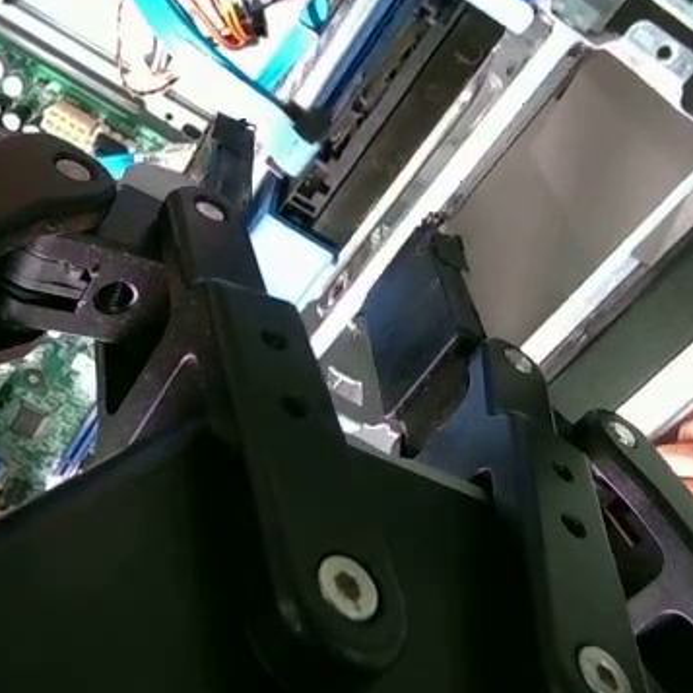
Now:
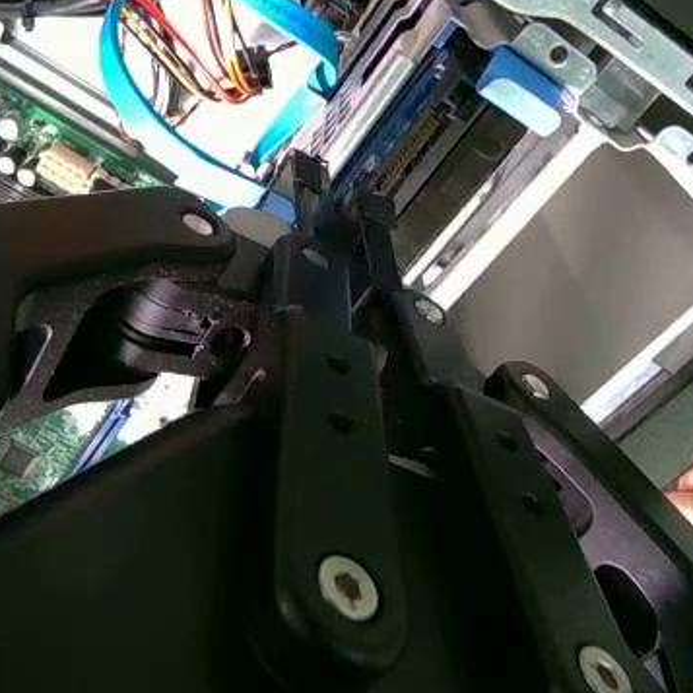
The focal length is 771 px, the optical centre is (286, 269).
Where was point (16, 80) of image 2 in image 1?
[20, 39]
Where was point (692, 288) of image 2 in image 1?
[667, 186]
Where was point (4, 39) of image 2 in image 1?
out of view
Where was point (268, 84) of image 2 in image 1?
[264, 33]
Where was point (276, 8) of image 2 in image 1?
out of view
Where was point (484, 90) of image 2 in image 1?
out of view
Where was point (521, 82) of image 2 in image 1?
out of view
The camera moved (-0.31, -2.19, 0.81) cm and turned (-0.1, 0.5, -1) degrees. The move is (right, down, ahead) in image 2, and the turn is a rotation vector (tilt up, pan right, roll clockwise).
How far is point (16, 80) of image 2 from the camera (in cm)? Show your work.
Match in image 1: (20, 39)
Lens distortion: small
With the camera's turn undone = (20, 39) rotated by (0.1, -0.5, 1) degrees = (16, 32)
Shift in y = 32 - 80 = -48 px
Pixels from centre = 32 - 269 = -237 px
Depth = (focal length * move down - pixels from centre * move ahead) / shift = (771 * (-2.19) - (-237) * 0.81) / (-48) = (-1688.49 - (-191.97)) / (-48) = -1496.52 / (-48) = 31.2 cm
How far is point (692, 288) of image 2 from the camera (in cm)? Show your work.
Match in image 1: (667, 186)
Lens distortion: small
With the camera's turn undone = (667, 186) rotated by (0.1, -0.5, 1) degrees = (660, 192)
Shift in y = 192 - 288 = -96 px
Pixels from centre = 192 - 269 = -77 px
Depth = (focal length * move down - pixels from centre * move ahead) / shift = (771 * (-2.19) - (-77) * 0.81) / (-96) = (-1688.49 - (-62.37)) / (-96) = -1626.12 / (-96) = 16.9 cm
